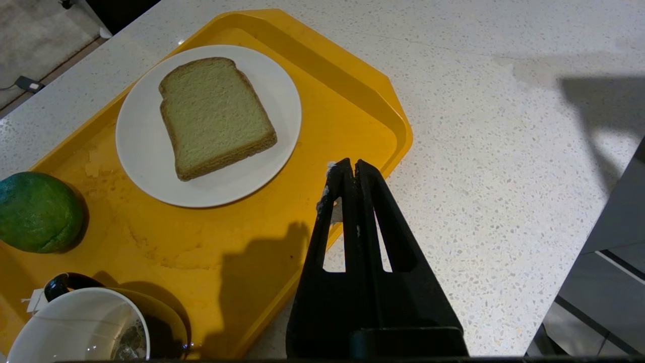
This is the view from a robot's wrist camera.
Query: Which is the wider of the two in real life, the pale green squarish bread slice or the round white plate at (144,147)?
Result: round white plate
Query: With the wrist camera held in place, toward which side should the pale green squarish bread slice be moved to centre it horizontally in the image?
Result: right
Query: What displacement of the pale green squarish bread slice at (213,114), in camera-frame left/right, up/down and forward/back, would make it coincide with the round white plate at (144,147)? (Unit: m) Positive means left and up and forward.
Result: [0.081, -0.036, 0.006]
